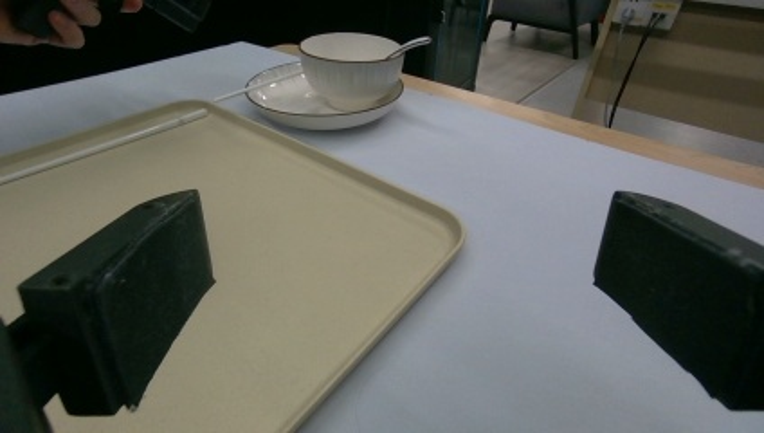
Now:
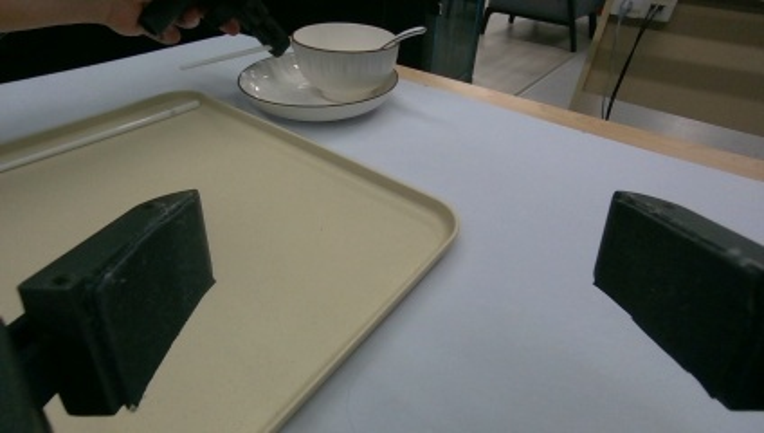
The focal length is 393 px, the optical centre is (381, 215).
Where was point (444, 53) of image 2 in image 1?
[447, 61]
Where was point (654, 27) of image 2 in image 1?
[657, 35]
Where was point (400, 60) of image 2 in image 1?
[405, 69]
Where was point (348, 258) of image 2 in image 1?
[356, 266]
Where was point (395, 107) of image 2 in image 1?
[401, 116]
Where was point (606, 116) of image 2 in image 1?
[609, 124]
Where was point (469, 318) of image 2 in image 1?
[476, 326]
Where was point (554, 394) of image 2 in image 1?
[561, 402]
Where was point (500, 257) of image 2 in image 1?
[506, 265]
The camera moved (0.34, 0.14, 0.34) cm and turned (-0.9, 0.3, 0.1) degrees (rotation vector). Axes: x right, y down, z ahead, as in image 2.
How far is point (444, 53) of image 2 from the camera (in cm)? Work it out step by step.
Same point in image 1: (447, 61)
Lens distortion: small
Corrected for the turn = (447, 61) rotated by (0.9, -0.3, -0.1) degrees = (445, 54)
Disparity in x = 445 - 444 = 1 px, too small to triangulate
Depth ≈ 181.9 cm
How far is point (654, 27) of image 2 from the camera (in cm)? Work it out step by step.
Same point in image 1: (657, 35)
Lens distortion: small
Corrected for the turn = (657, 35) rotated by (0.9, -0.3, -0.1) degrees = (656, 28)
Disparity in x = 656 - 654 = 2 px, too small to triangulate
Depth ≈ 120.4 cm
